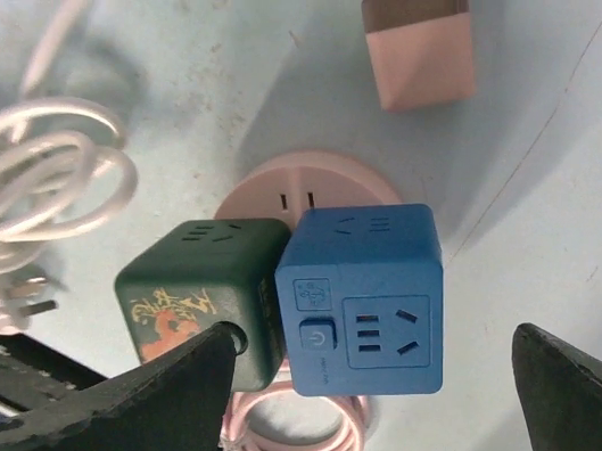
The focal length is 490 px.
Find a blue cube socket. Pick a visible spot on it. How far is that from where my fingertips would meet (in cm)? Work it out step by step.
Where the fingertips would meet: pixel (371, 333), depth ≈ 14.9 cm
Blue cube socket: pixel (361, 270), depth ≈ 16.9 cm
Forward = object depth − fingertip depth = 16.9 − 14.9 = 2.0 cm
Right of the fingertips ≈ -0.4 cm
Down from the fingertips ≈ -1.9 cm
Distance = √(forward² + right² + down²) = √(2.0² + (-0.4)² + (-1.9)²) = 2.8 cm
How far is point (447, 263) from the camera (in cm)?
26.2
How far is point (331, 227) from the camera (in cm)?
19.6
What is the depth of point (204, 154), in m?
0.246
